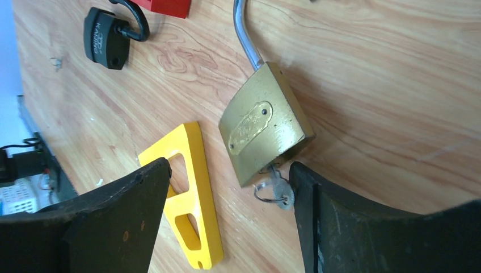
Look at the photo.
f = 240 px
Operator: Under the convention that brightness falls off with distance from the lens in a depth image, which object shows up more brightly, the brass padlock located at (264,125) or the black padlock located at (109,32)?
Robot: the brass padlock
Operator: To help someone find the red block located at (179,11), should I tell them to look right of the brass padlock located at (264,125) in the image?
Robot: no
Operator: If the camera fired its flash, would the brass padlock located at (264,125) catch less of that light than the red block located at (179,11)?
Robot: no
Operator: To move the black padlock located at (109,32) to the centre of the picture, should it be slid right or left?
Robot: right
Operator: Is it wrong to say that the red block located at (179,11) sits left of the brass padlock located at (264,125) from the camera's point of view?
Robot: no
